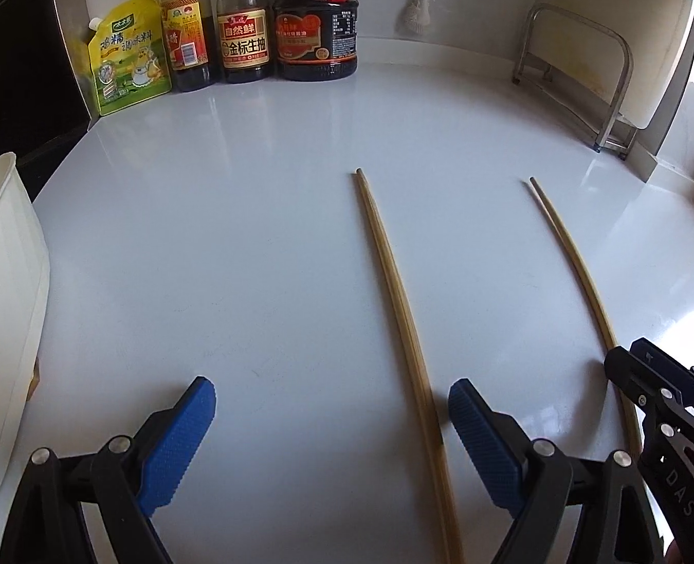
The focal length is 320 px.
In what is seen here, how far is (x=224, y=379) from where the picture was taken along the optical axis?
12.0 cm

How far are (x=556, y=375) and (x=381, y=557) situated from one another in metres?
0.11

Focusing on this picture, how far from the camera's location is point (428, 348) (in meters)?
0.13

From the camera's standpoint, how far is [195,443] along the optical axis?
0.09 meters

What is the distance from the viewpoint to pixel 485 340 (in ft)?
0.44

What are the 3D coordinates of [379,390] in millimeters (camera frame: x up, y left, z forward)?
(-43, -13, 120)

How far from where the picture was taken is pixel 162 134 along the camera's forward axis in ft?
0.82

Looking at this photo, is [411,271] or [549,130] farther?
[549,130]

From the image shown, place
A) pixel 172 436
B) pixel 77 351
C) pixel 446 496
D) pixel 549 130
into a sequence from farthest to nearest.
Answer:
pixel 549 130, pixel 77 351, pixel 446 496, pixel 172 436

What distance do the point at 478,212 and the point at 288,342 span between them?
0.465 ft

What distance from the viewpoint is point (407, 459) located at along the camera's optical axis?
10.4 cm

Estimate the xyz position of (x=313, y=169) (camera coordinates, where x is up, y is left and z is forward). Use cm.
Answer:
(7.6, 2.2, 20.4)

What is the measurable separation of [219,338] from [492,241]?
15.7cm

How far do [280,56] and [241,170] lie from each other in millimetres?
219

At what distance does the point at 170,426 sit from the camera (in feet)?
0.24

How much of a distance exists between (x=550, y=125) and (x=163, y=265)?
1.430ft

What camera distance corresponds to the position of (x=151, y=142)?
242mm

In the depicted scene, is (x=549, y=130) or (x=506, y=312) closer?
(x=506, y=312)

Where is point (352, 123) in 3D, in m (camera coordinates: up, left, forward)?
(0.137, -0.006, 0.249)

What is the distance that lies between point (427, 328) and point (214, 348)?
0.10m

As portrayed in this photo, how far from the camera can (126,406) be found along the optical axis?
107 mm

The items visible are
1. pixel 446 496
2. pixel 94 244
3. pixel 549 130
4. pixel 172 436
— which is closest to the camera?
pixel 172 436

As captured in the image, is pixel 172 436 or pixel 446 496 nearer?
pixel 172 436
